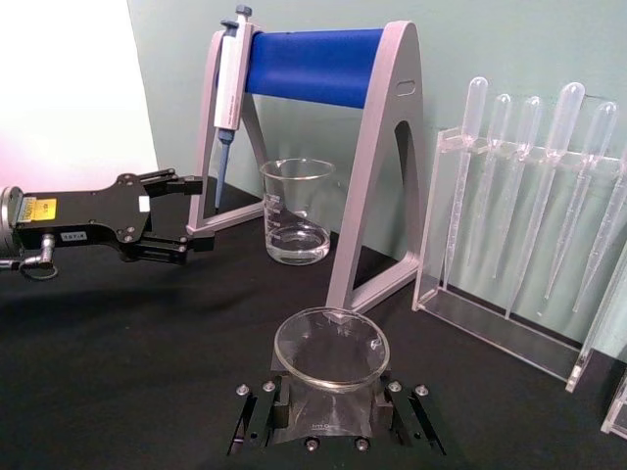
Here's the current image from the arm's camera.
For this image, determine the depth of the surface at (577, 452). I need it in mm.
roughly 267 millimeters
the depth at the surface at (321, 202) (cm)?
roughly 47.2 centimeters
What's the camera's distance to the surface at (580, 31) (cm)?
roughly 29.8 centimeters
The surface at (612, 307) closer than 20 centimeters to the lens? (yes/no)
no
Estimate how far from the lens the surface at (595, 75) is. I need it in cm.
roughly 30.0 centimeters
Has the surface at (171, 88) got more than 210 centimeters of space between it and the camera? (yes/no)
no
